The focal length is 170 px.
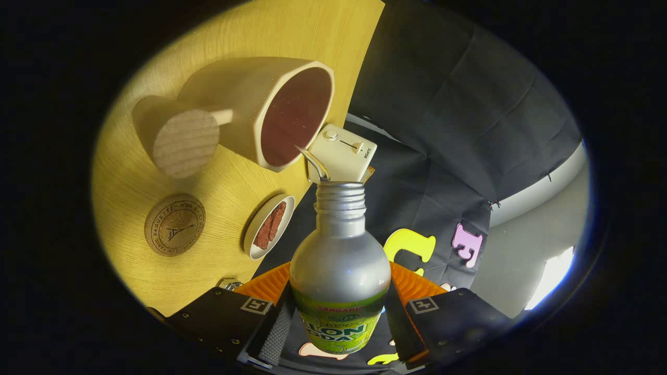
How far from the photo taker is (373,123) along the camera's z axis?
881mm

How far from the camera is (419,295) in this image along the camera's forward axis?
0.077 metres

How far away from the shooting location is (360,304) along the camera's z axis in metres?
0.080

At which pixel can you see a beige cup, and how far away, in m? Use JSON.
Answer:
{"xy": [260, 112], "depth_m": 0.049}

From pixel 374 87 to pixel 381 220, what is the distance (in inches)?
29.10

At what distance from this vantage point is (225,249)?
0.749 feet

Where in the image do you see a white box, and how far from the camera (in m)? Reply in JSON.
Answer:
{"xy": [346, 152], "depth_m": 0.388}

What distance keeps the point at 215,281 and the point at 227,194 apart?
21.2cm

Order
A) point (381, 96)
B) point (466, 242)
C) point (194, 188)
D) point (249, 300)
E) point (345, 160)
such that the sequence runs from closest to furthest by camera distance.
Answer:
1. point (249, 300)
2. point (194, 188)
3. point (345, 160)
4. point (381, 96)
5. point (466, 242)

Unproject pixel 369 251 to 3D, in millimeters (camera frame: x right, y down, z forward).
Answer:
(18, 38, 93)

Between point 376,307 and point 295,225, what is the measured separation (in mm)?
597

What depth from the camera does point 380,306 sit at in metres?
0.091

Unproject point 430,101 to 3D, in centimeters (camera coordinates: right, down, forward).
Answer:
(44.7, -51.6, 62.1)

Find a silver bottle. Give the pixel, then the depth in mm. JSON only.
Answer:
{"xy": [341, 255], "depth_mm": 87}

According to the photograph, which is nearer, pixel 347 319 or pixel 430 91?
pixel 347 319

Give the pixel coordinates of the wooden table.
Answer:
(156,260)

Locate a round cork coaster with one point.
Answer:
(174, 224)

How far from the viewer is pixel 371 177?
0.808m

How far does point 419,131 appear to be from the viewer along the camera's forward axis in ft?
2.621

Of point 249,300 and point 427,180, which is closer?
point 249,300

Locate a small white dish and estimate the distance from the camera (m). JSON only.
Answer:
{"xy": [269, 227], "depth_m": 0.337}

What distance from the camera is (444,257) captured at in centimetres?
75.6

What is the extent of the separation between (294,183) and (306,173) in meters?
0.080
